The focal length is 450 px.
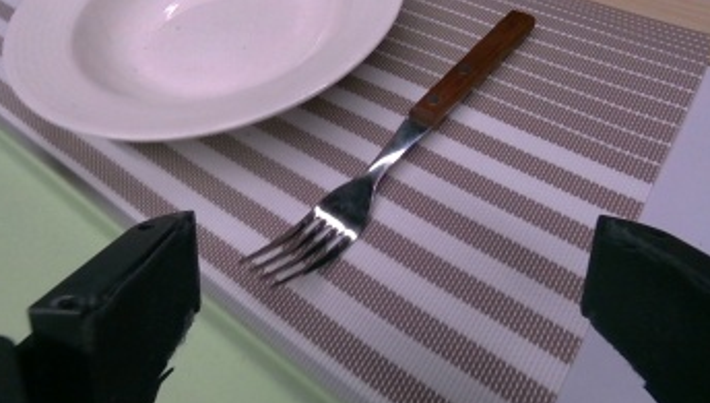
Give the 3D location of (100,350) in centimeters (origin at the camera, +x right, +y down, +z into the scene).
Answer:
(-3.4, 2.0, 5.9)

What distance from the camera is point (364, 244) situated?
189mm

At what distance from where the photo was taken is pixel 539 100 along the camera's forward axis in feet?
0.745

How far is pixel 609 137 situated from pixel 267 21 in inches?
7.68

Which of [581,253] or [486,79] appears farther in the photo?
[486,79]

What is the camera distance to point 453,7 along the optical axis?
0.272m

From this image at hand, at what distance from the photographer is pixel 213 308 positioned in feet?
0.533

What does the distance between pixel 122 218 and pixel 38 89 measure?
73 millimetres

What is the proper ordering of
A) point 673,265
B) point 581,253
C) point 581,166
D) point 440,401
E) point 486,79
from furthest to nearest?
point 486,79 → point 581,166 → point 581,253 → point 440,401 → point 673,265

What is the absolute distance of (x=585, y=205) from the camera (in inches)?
7.58

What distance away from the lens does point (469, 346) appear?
0.539 ft

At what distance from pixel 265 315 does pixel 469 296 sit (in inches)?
3.14

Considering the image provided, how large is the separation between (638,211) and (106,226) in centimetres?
22.8

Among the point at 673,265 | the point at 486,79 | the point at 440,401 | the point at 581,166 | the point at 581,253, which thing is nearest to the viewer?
the point at 673,265

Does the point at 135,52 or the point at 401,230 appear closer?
the point at 401,230

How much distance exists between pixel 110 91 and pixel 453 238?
179mm

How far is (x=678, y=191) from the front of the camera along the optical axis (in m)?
0.193

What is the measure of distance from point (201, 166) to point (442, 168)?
11.6 centimetres

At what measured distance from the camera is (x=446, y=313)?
0.562 ft

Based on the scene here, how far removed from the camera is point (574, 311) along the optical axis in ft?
0.553

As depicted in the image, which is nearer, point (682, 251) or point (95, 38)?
point (682, 251)

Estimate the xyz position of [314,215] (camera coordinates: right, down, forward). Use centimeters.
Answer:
(-1.8, 0.6, 19.7)

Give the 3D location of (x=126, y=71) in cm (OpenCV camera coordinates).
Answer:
(-12.6, -7.2, 24.3)
